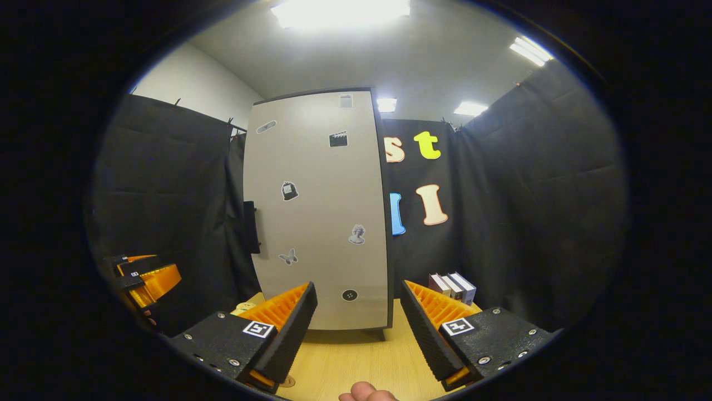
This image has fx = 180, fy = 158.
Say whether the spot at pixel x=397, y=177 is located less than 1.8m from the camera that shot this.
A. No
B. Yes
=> B. Yes
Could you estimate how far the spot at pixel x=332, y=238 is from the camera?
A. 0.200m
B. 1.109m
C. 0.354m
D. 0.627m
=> C. 0.354m
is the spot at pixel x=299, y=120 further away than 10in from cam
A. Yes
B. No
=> A. Yes
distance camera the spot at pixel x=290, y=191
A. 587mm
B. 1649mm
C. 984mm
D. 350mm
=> D. 350mm
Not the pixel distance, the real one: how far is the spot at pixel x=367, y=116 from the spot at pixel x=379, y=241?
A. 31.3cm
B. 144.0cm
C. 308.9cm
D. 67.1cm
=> A. 31.3cm
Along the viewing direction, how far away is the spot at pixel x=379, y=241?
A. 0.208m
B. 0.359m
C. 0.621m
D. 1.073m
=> B. 0.359m
